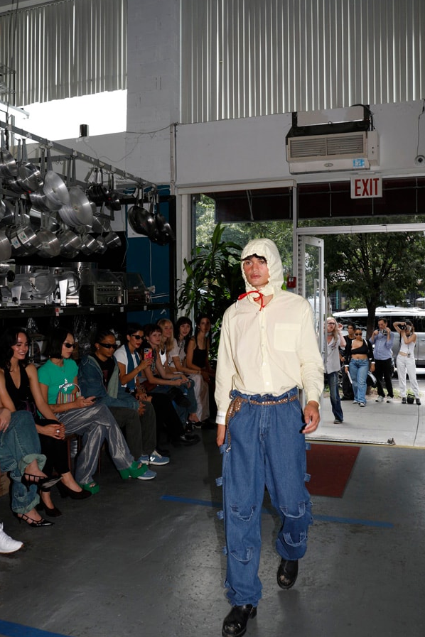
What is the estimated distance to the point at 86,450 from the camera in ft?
14.0

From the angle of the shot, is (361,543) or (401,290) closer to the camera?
(361,543)

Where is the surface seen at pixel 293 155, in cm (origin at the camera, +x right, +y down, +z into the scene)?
(83, -168, 633)

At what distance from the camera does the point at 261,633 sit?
2.59 m

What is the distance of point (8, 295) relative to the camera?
16.4ft

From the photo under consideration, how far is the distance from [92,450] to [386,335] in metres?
5.30

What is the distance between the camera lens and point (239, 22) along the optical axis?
7.02 metres

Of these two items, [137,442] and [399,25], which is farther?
[399,25]

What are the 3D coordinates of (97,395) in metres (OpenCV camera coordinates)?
(-0.87, 0.59, 4.68)

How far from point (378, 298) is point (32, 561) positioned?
23.9 ft

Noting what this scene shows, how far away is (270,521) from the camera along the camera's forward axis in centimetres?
381

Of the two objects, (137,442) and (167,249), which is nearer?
(137,442)

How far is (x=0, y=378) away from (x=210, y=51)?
16.6ft

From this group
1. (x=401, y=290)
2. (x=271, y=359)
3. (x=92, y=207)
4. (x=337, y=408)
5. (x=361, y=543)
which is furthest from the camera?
(x=401, y=290)

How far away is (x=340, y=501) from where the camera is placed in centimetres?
422

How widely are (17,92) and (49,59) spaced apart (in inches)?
25.6

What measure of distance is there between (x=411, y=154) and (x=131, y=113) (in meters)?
3.28

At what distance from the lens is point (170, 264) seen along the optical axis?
7.15m

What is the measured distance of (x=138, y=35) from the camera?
721 cm

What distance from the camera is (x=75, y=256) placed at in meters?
6.50

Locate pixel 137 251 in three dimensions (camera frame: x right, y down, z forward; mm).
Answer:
(-888, -793, 7315)

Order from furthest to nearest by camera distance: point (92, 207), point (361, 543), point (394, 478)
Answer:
1. point (92, 207)
2. point (394, 478)
3. point (361, 543)

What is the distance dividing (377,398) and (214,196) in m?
3.69
